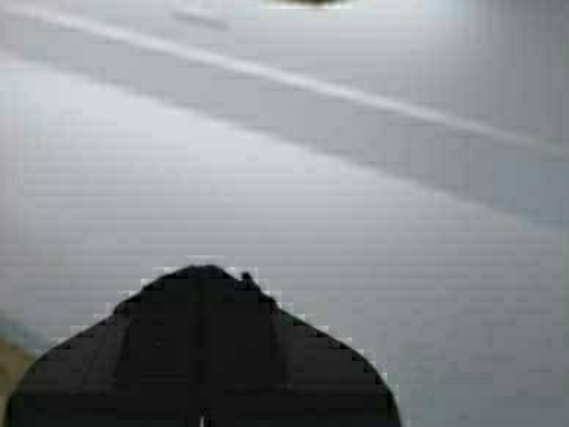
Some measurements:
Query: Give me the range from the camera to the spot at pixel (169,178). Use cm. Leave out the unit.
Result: 129.1
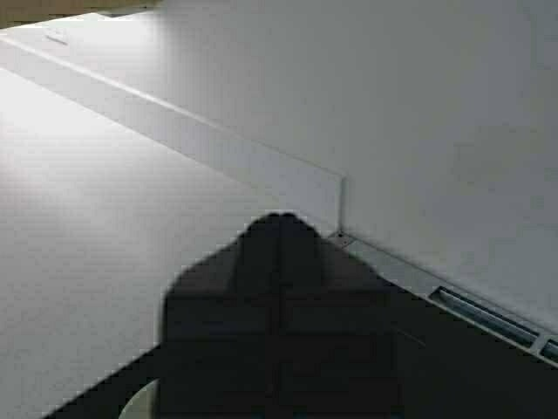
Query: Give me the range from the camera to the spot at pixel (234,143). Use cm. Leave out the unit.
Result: 102.6
